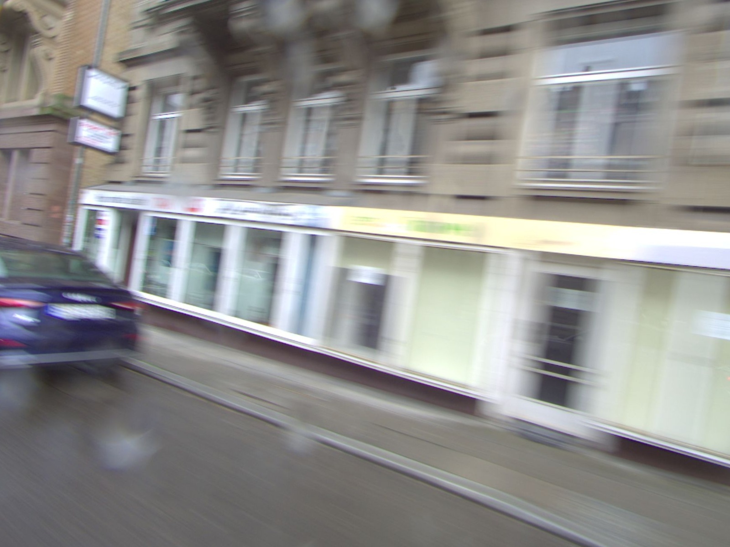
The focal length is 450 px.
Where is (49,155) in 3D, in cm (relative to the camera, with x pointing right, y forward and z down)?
(-811, 1233, -292)

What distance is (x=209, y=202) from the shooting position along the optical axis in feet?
25.7

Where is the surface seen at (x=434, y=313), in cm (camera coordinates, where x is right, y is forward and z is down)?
(88, 568, 50)

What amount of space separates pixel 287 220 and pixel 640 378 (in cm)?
493

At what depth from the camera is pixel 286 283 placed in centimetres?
675

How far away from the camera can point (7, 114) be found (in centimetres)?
1398

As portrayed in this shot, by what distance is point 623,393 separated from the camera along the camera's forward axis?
4383mm

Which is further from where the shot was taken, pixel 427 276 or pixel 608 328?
pixel 427 276

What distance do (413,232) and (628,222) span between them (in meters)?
2.37

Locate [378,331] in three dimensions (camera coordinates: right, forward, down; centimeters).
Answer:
(23, 754, 93)

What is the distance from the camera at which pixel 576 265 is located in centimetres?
503

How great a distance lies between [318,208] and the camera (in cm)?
643

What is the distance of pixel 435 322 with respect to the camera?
5643 mm

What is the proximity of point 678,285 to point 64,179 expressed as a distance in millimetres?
14135

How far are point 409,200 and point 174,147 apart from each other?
299 inches

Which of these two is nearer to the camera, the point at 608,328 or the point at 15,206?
the point at 608,328

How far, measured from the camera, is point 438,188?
5796 mm

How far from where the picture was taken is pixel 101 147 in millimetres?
10033

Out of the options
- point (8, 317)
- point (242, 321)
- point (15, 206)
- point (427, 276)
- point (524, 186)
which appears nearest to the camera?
point (8, 317)

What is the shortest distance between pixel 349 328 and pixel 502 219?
9.24 feet

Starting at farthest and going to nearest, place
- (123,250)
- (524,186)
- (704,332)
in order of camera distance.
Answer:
1. (123,250)
2. (524,186)
3. (704,332)

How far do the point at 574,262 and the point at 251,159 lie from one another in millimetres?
5777

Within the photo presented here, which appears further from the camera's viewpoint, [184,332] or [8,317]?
[184,332]
